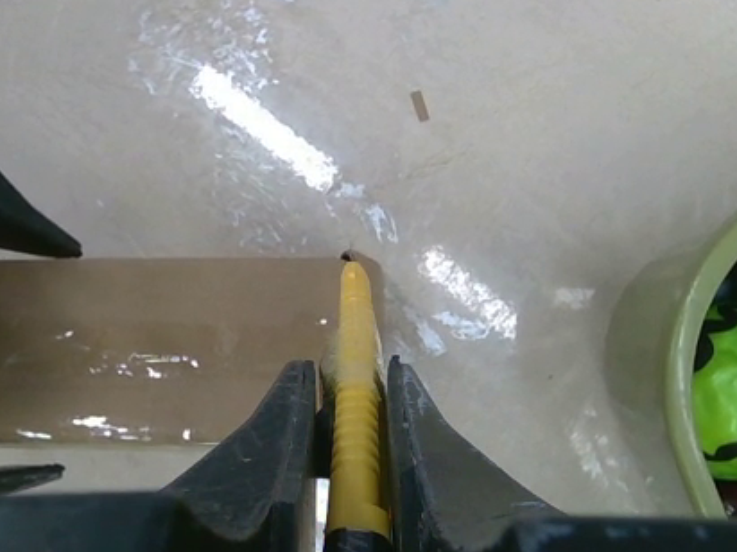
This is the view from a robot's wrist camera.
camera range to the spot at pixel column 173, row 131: 16.5 inches
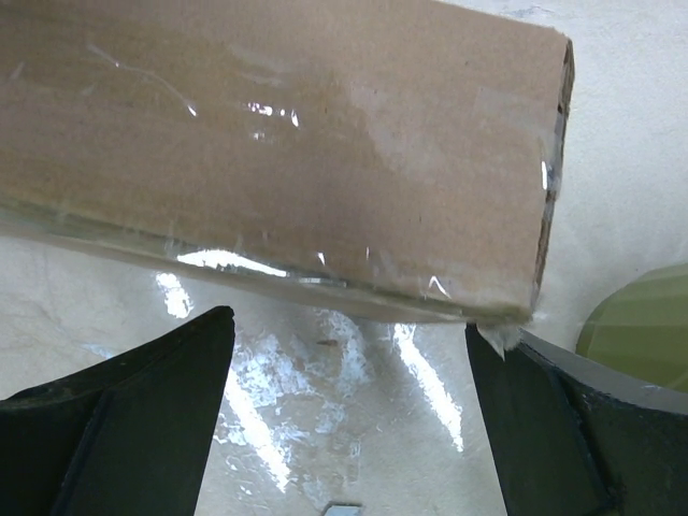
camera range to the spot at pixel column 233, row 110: 3.1 inches
